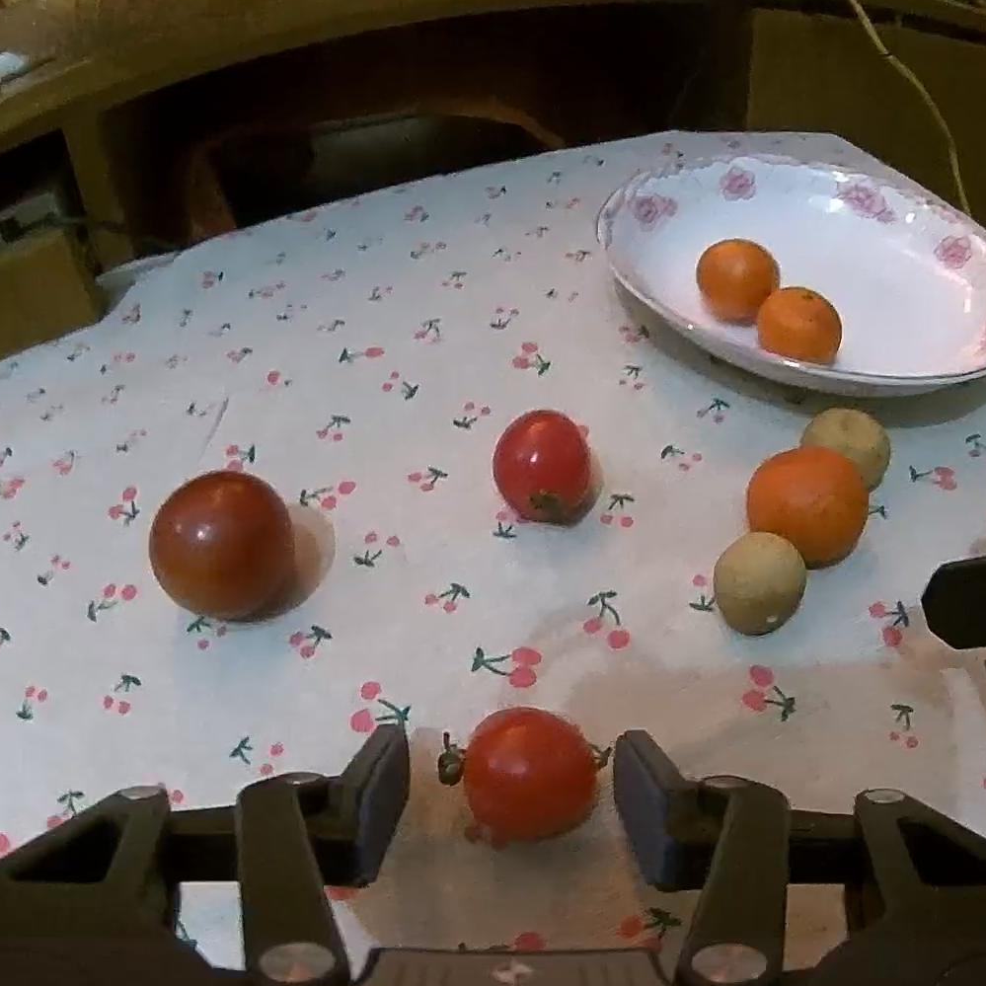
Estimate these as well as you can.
**Question:** If this photo were rotated a quarter turn counterclockwise, would the orange @ <803, 496> end up above or below the red tomato @ <541, 456>?
**Answer:** above

**Question:** If the arm picks up the red tomato @ <541, 456> and sets it down on the orange @ <803, 496>, is its sideways motion in the image leftward?
**Answer:** no

**Question:** Would the test x > width / 2 evaluate to true for the white floral plate @ <930, 300>?
**Answer:** yes

